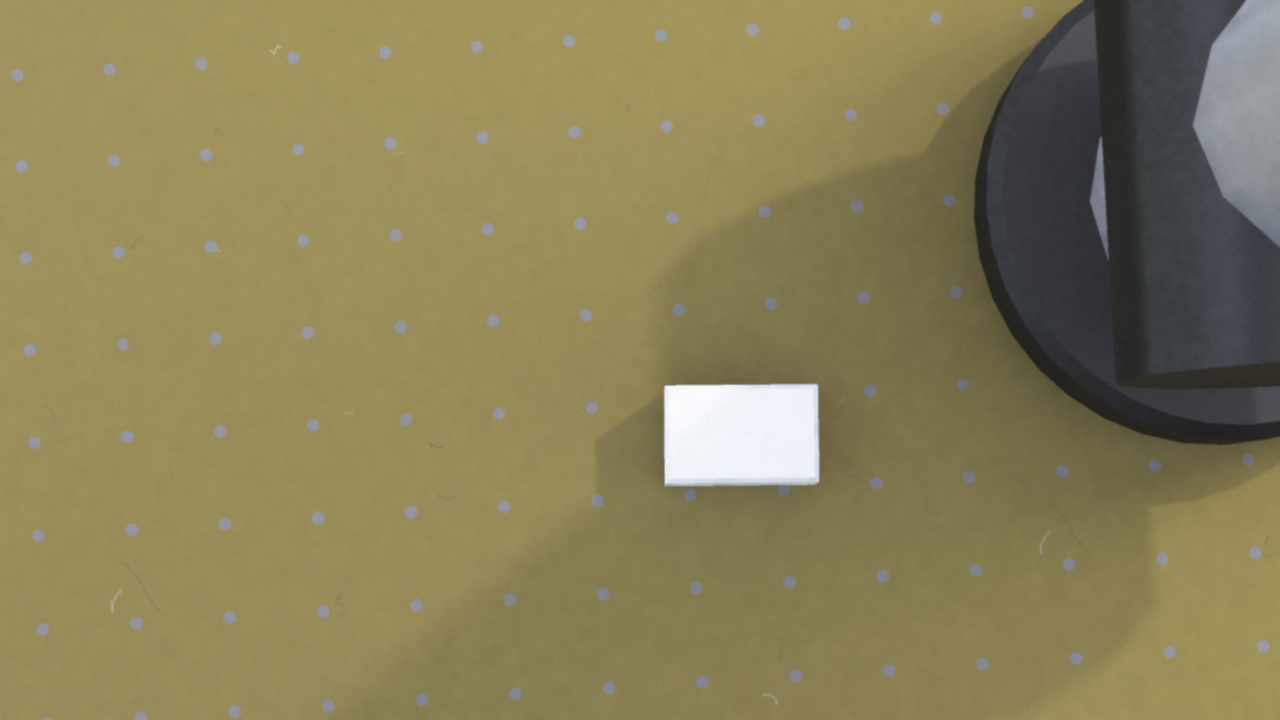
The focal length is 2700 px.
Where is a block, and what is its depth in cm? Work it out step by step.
Pixel: (741, 435)
Opposite edges: (665, 436), (818, 434)
Size in pixels = sqrt((818 - 665)**2 + (436 - 434)**2) = 153 px
Physical size ~ 4.1 cm
Depth = focal length * physical size / size in pixels = 2700 * 4.1 / 153 = 72.4 cm
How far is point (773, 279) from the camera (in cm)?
75.6
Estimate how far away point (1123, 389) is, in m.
0.718
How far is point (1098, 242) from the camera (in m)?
0.721
